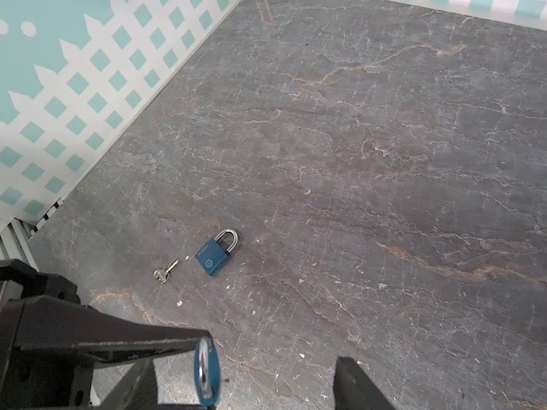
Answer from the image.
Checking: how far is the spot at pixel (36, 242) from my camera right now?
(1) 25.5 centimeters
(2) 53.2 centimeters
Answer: 2
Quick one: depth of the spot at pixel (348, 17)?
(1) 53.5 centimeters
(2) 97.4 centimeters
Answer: 1
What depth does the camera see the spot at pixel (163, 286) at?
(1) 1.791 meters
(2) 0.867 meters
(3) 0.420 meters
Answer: 3
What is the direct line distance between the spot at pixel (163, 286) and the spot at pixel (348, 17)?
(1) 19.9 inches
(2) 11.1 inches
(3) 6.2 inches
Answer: 1
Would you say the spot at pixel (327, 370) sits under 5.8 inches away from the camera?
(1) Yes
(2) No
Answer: 2
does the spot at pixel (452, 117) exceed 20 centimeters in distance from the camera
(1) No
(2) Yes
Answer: 2
